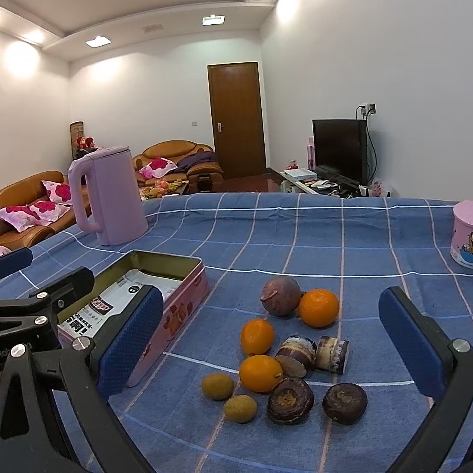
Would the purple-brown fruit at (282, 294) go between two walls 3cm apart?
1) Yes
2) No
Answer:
2
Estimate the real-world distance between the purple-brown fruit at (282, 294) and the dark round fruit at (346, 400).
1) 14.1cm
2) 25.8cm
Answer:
1
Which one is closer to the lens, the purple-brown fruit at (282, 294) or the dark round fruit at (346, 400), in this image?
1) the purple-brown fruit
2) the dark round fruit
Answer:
2
